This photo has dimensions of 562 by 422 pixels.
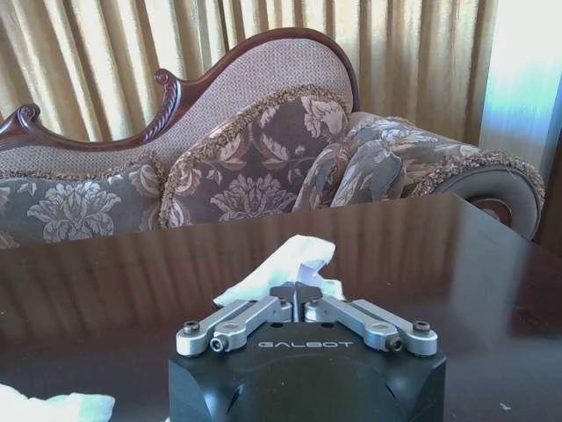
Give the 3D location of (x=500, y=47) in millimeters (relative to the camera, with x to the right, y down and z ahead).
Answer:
(1044, -775, 1597)

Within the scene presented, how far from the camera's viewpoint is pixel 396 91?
2081 mm

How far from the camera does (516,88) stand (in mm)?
1524

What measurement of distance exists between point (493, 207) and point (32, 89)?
2200 mm

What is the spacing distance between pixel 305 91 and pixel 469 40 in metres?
1.394

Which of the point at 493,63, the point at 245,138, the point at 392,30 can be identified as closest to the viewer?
the point at 245,138

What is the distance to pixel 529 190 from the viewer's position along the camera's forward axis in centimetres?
77.5

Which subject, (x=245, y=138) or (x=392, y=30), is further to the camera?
(x=392, y=30)

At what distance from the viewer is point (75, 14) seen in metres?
1.713

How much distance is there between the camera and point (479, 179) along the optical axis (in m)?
0.749

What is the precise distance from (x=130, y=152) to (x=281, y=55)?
739 mm

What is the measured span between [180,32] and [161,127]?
662 millimetres

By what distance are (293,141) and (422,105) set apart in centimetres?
128.6

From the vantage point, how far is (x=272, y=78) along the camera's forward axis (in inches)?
54.19

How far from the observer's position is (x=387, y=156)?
77.5 centimetres

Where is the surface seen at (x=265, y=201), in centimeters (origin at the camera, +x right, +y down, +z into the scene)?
(-4.3, -4.2, 126.7)

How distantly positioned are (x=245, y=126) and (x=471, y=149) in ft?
2.441

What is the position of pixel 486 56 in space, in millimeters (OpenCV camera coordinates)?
(1236, -927, 2018)

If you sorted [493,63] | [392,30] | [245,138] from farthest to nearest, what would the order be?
1. [392,30]
2. [493,63]
3. [245,138]

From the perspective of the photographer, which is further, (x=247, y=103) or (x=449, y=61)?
(x=449, y=61)

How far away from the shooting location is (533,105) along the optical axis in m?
1.447

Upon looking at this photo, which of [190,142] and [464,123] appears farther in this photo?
[464,123]

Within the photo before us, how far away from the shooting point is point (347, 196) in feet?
2.706
